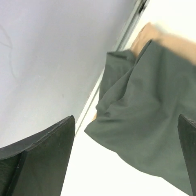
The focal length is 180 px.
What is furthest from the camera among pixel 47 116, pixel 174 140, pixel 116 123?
pixel 47 116

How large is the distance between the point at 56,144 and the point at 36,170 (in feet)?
0.081

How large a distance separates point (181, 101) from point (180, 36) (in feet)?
0.383

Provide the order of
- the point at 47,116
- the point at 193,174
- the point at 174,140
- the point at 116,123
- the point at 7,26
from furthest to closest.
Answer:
the point at 47,116
the point at 116,123
the point at 174,140
the point at 7,26
the point at 193,174

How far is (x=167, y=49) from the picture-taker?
0.296m

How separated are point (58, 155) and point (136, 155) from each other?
198 mm

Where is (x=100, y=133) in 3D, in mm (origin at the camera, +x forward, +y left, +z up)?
(309, -5, -62)

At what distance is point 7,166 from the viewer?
0.071 m

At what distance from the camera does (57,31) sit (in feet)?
0.910

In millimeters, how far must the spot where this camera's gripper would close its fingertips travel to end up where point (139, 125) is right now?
152

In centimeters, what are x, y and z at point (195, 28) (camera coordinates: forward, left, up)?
(28.9, -17.2, 12.5)

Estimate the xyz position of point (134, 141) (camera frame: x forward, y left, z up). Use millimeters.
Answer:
(289, -62, -73)

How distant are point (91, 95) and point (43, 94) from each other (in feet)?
0.391

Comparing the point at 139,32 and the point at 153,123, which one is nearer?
the point at 153,123

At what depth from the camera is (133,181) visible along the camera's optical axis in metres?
0.337

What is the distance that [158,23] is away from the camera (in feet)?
1.051

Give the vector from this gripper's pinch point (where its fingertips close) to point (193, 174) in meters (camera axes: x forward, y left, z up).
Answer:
(-0.042, -0.037, -0.030)

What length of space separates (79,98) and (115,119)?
5.21 inches

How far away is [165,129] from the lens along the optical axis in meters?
0.277

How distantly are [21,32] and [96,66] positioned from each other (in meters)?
0.179

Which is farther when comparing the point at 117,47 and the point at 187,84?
the point at 117,47

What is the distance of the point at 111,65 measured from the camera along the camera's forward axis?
1.118 ft

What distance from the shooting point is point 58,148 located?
0.386 ft

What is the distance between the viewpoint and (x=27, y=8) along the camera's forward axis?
0.748 feet

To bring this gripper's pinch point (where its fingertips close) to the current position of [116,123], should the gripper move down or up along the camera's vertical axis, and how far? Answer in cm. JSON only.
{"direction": "down", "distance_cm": 2.5}

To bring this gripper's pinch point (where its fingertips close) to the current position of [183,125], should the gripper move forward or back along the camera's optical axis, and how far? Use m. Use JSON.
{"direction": "back", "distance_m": 0.021}

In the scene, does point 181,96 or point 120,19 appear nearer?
point 181,96
